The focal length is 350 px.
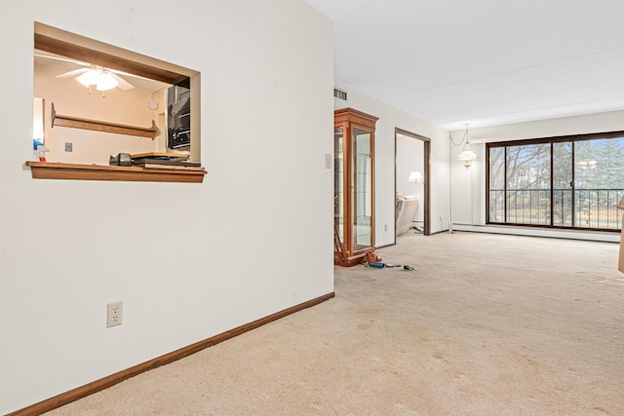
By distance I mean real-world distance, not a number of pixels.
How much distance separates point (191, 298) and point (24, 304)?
76 centimetres

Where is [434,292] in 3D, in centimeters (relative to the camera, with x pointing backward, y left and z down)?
(-322, -112, 77)

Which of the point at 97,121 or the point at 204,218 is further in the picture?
the point at 97,121

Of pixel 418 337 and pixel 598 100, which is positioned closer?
pixel 418 337

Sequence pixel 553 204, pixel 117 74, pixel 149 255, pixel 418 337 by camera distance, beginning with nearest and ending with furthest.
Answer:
1. pixel 149 255
2. pixel 418 337
3. pixel 117 74
4. pixel 553 204

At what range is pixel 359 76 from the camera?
4.68 meters

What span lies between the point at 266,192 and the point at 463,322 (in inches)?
65.3

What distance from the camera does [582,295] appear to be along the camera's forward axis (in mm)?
3146

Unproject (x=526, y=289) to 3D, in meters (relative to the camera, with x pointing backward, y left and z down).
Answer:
(-3.32, -2.02, 0.77)

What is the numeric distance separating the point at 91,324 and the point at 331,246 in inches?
74.1

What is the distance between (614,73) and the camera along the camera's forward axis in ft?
14.9

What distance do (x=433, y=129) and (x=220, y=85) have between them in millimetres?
6467

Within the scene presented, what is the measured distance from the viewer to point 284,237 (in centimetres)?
262

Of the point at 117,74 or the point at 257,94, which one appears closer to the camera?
the point at 257,94

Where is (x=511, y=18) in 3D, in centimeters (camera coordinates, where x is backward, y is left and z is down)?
(-315, -178, -169)

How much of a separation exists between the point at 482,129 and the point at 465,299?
6176 millimetres

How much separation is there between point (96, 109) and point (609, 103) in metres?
7.76

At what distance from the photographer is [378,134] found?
18.9ft

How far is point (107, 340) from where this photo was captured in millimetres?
1686

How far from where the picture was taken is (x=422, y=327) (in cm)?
239

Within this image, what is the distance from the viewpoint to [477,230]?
26.7 ft

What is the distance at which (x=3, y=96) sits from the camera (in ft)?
4.50

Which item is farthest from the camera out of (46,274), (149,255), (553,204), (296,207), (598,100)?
(553,204)
